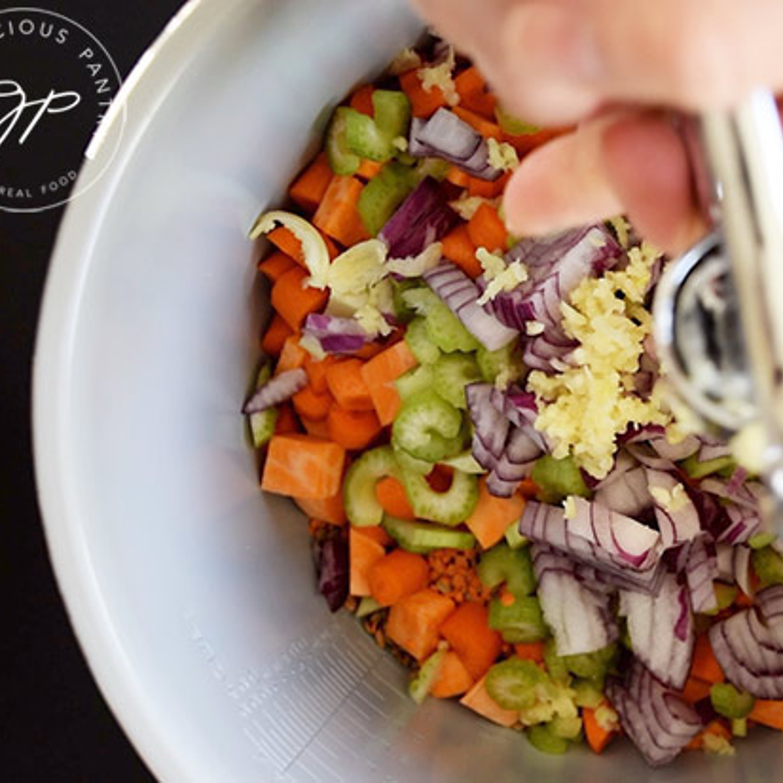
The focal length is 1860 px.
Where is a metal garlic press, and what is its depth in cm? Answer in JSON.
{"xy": [764, 319], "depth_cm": 31.5}
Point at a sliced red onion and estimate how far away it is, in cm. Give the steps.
Pixel: (571, 605)
Edge pixels: (533, 546), (598, 649)
Span in the image = √((598 − 533)² + (649 − 546)²) = 122 px
Physical span ≈ 3.2 cm
Distance = focal length × physical span / span in the image = 1860 × 3.2 / 122 = 48.8 cm
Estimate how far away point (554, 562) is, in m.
0.49
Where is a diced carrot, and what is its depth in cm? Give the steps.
Pixel: (385, 378)
Edge pixels: (378, 419), (399, 342)
Span in the image = √((399 − 378)² + (419 − 342)²) = 80 px
Physical span ≈ 2.1 cm
Distance = focal length × physical span / span in the image = 1860 × 2.1 / 80 = 48.8 cm
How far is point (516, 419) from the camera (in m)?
0.48
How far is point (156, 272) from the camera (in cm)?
44.9
